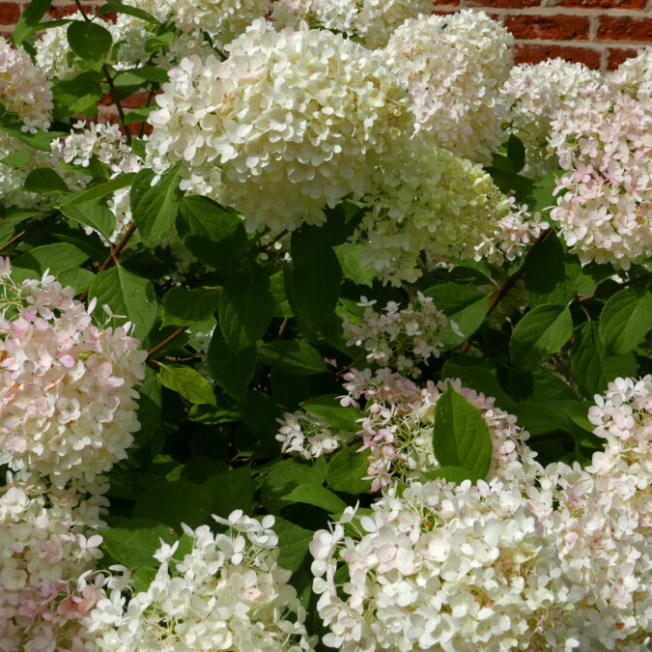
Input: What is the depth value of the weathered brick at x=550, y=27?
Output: 2.646 meters
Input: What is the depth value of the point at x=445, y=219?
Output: 1.419 meters
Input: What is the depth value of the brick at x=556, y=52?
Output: 2.652 meters
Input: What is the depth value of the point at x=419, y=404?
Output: 1.450 meters
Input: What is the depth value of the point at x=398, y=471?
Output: 1.411 meters
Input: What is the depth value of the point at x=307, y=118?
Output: 1.232 meters
